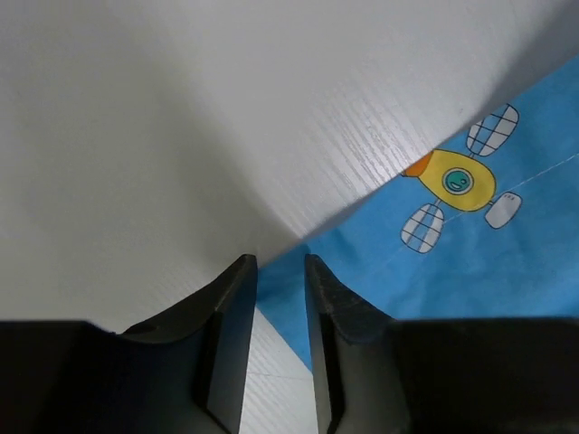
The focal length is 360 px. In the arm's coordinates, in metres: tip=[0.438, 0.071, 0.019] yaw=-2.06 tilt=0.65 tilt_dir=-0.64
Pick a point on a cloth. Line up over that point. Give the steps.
Cloth: at (434, 262)
Going straight down, the gripper lands at: (277, 258)
Gap right in the image: about 0.068 m
Gap up in the image: about -0.002 m
Image right, in the arm's axes = (cos(yaw), sin(yaw)) = (cos(-2.06), sin(-2.06)) = (-0.470, -0.883)
Image up, in the arm's axes = (-sin(yaw), cos(yaw)) = (0.883, -0.470)
Move = gap right * image right + gap up * image up = 0.068 * (-0.470, -0.883) + (-0.002) * (0.883, -0.470) = (-0.034, -0.059) m
New position = tip + move = (0.438, 0.071) + (-0.034, -0.059) = (0.404, 0.012) m
Distance to move = sqrt((-0.034)^2 + (-0.059)^2) = 0.068 m
Lined up to begin with (within 0.02 m)? 0.068 >= 0.02, so no
